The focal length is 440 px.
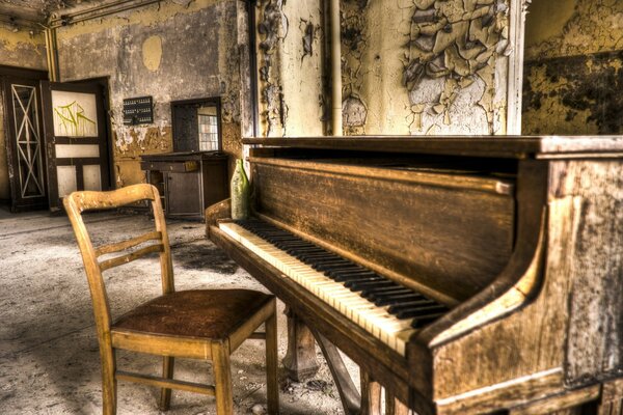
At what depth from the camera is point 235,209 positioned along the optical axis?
246 cm

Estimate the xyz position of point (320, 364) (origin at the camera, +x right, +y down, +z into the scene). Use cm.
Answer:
(5, 91, 254)

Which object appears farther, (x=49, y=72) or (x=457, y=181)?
(x=49, y=72)

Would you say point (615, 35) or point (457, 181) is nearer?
point (457, 181)

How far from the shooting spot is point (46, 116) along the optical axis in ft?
26.0

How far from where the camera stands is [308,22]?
5.17 metres

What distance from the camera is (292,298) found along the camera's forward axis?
1370mm

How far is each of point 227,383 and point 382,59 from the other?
4745 mm

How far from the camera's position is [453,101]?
16.3 feet

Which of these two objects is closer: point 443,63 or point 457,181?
point 457,181

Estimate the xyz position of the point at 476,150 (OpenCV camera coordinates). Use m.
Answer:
(0.36, -0.12, 0.96)

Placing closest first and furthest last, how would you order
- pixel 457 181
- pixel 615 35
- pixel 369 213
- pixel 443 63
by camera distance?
pixel 457 181 → pixel 369 213 → pixel 443 63 → pixel 615 35

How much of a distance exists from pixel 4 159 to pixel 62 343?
28.1 feet

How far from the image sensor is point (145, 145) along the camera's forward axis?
8.41 meters

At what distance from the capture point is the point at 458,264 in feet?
3.54

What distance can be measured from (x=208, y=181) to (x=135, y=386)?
5021 millimetres

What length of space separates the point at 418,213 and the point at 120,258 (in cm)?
129

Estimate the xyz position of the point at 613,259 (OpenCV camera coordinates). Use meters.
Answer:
(0.62, 0.11, 0.90)

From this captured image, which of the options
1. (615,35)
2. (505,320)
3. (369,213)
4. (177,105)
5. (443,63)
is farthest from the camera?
(177,105)

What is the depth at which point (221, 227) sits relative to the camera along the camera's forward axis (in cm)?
228

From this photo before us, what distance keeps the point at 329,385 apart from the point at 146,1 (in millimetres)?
7817

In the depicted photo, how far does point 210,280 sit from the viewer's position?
4.11 m

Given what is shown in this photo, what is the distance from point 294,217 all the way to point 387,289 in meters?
0.88
